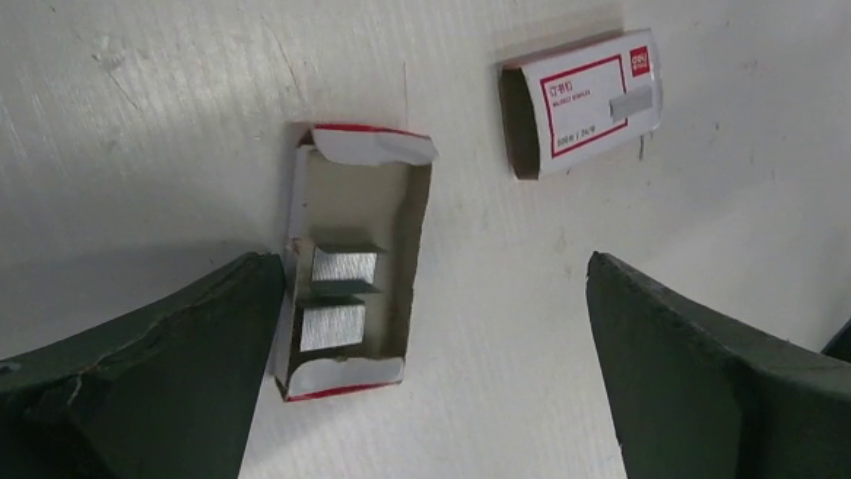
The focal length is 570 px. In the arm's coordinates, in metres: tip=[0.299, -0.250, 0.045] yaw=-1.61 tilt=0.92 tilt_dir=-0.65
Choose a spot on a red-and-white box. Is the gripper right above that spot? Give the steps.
Red-and-white box: pixel (577, 100)
Spot straight below the gripper: (388, 247)
Offset right in the image ≈ 0.069 m
Offset up in the image ≈ 0.043 m
Image right, in the arm's axes = (cos(yaw), sin(yaw)) = (cos(-1.61), sin(-1.61)) = (-0.039, -0.999)
Image up, in the arm's axes = (-sin(yaw), cos(yaw)) = (0.999, -0.039)
Move = offset right · image right + offset up · image up = 0.069 · (-0.039, -0.999) + 0.043 · (0.999, -0.039) = (0.040, -0.071) m
Goal = tip + move = (0.299, -0.250) + (0.040, -0.071) = (0.339, -0.321) m
Distance to move = √(0.040² + (-0.071)²) = 0.081 m
Lined up (within 0.02 m)? 0.081 ≥ 0.02, so no
